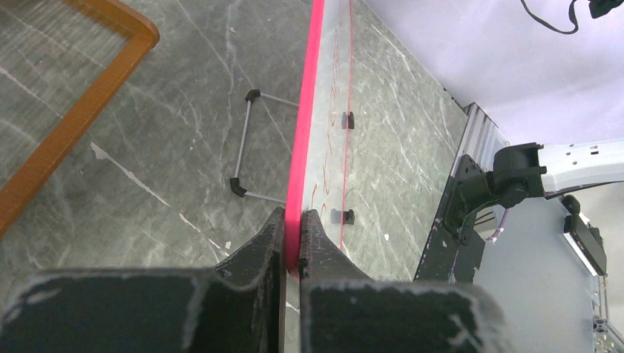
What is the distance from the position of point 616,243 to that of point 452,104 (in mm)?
702

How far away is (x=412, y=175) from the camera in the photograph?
569mm

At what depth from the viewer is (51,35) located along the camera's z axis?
0.34m

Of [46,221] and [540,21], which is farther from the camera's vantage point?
[540,21]

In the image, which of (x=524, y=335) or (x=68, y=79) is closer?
(x=68, y=79)

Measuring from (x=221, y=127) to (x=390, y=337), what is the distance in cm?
39.9

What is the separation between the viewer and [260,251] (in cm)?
9.3

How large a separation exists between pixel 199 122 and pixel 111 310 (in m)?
0.38

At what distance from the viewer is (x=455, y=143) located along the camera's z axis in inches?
26.78

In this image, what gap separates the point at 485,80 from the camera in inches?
28.91

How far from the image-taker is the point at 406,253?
49.7 cm

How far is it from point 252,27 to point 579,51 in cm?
61.9

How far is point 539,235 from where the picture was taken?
733mm

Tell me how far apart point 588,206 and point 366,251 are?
34.95 inches

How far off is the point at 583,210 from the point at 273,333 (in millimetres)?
1175

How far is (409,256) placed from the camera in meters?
0.50

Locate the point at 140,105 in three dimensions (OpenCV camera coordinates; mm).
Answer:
(-194, -80, 360)

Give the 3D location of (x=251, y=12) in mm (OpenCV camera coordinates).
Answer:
(-94, -256, 498)

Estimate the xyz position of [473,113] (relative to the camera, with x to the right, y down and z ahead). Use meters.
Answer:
(0.385, -0.149, 0.759)

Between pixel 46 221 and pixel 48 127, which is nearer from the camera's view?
pixel 46 221

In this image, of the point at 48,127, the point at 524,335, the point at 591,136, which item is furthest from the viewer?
the point at 591,136

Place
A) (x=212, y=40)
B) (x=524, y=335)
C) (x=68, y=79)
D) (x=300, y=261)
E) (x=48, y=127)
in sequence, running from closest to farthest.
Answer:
1. (x=300, y=261)
2. (x=48, y=127)
3. (x=68, y=79)
4. (x=212, y=40)
5. (x=524, y=335)

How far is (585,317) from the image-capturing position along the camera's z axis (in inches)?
28.28
